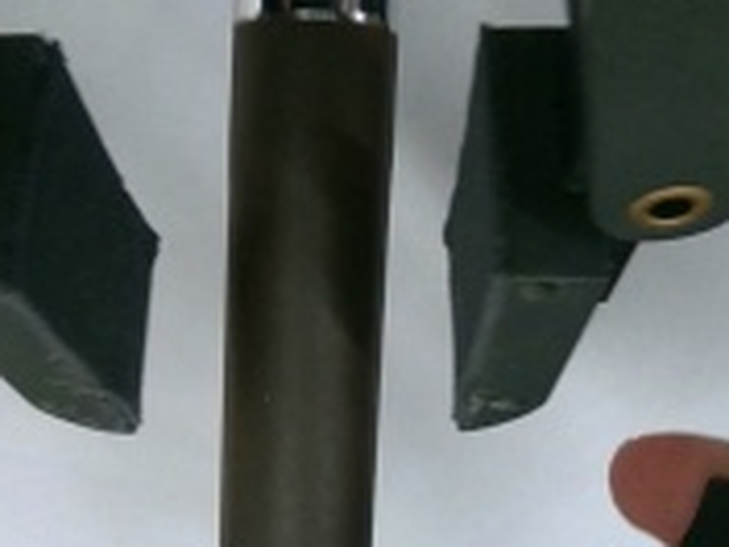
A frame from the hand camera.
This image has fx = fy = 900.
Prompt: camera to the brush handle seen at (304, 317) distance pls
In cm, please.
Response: about 10.3 cm

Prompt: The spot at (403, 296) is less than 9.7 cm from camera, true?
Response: no

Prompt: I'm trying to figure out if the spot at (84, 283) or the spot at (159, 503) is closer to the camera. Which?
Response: the spot at (84, 283)

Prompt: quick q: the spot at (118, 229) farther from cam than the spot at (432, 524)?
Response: no

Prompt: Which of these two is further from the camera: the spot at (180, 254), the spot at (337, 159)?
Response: the spot at (180, 254)

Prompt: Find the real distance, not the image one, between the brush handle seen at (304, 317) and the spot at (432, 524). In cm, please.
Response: about 21.0 cm

